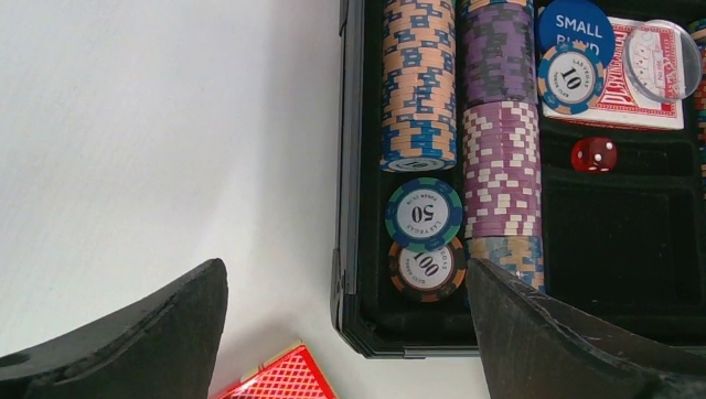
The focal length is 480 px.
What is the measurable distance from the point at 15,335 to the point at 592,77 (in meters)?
0.33

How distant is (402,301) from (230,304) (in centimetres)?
8.7

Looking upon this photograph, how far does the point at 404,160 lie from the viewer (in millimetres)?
231

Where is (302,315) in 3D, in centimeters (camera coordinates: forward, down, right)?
(24.6, 6.1, -2.6)

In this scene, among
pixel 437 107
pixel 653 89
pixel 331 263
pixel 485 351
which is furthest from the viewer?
pixel 653 89

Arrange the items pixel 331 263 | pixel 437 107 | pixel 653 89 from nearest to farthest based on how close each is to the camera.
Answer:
pixel 437 107 < pixel 331 263 < pixel 653 89

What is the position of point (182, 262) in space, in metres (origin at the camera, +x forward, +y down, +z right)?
(0.240, 0.032, -0.087)

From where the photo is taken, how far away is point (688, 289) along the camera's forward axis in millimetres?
266

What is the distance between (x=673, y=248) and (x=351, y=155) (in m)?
0.20

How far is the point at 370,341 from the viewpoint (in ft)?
0.66

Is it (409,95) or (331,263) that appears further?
(331,263)

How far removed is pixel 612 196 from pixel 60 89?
310 mm

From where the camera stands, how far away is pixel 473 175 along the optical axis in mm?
238

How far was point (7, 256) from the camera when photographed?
22.6 centimetres

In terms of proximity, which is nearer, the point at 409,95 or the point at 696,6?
the point at 409,95

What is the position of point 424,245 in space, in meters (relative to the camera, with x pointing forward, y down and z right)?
(0.238, 0.023, 0.036)

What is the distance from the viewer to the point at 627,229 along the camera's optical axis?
10.85 inches

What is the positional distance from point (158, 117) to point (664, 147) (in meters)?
0.29

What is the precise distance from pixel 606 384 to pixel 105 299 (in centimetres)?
22.8

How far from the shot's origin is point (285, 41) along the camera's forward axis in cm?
27.1

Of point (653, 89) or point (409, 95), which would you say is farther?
point (653, 89)

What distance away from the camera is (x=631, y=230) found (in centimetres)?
27.6

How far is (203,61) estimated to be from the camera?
26.0 cm
